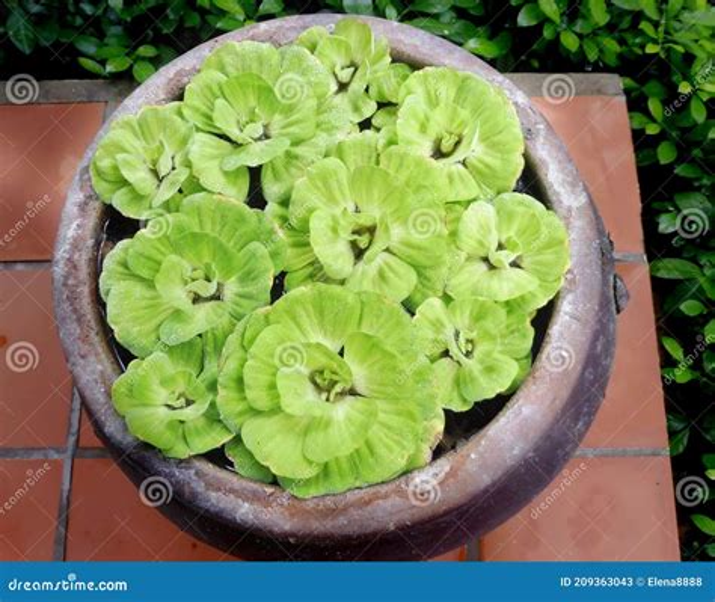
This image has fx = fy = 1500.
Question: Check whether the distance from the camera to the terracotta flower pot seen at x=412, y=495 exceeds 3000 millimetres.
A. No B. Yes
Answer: A. No

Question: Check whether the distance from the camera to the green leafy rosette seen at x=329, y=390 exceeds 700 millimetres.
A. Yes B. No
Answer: A. Yes

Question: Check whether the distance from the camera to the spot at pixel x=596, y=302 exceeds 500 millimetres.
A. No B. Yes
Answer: B. Yes

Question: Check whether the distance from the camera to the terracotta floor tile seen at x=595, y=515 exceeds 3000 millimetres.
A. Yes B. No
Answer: B. No

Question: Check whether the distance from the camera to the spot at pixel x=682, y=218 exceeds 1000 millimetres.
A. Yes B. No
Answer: A. Yes

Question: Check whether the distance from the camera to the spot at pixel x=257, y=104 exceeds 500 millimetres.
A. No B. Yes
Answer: B. Yes

